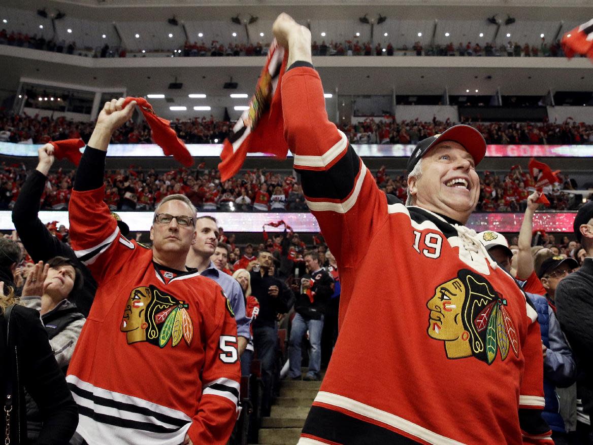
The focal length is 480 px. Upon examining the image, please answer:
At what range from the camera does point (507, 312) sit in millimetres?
1217

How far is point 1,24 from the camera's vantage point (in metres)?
22.3

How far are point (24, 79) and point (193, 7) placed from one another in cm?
884

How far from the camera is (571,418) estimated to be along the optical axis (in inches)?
87.5

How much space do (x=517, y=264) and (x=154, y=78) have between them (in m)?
22.1

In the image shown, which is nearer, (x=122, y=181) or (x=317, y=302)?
(x=317, y=302)

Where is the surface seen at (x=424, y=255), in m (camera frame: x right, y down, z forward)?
(0.31, 0.08, 1.17)

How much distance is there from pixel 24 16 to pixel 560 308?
25789 millimetres

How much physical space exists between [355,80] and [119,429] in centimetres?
2200

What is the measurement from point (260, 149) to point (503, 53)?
23.2 meters

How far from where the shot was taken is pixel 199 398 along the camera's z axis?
1990mm

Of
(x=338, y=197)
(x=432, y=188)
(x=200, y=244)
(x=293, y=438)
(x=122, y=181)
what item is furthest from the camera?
(x=122, y=181)

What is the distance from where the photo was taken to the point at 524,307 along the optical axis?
1.35 m

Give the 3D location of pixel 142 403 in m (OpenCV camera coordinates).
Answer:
(-0.58, 0.68, 1.81)

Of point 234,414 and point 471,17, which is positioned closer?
point 234,414

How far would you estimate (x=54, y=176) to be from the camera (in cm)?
1861

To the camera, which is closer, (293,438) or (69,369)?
(69,369)

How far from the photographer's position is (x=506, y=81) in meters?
22.2

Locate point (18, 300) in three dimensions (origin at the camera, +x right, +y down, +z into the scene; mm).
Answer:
(-914, 256, 1582)

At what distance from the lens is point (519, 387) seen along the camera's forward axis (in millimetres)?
1174

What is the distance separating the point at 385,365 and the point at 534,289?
7.61ft

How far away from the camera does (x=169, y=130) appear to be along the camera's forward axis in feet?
7.34

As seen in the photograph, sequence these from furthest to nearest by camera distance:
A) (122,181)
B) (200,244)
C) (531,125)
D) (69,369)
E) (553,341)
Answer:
(531,125) > (122,181) > (200,244) > (553,341) > (69,369)
